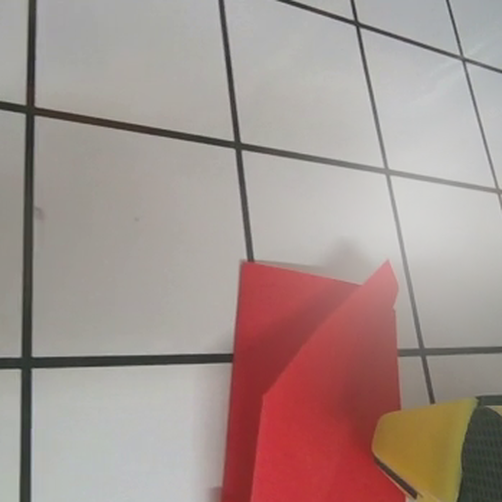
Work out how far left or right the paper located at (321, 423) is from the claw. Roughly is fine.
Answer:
Right by 2 inches.
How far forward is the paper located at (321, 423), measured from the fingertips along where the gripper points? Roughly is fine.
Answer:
4 inches.
